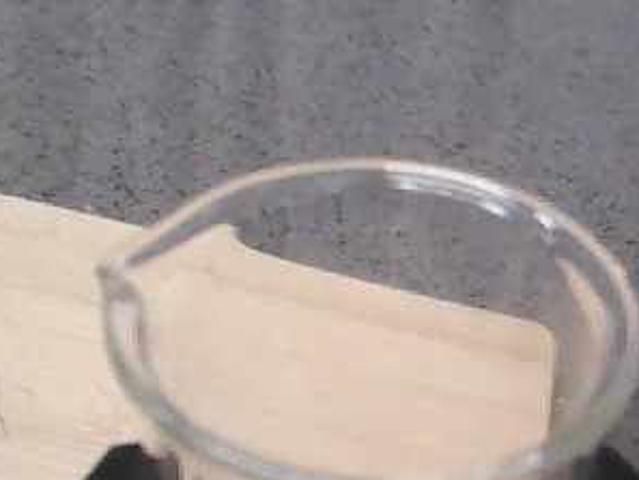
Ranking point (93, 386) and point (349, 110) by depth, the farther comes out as point (349, 110).
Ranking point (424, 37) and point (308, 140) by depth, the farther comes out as point (424, 37).
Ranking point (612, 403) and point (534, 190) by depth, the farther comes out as point (534, 190).
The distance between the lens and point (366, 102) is 404 mm.
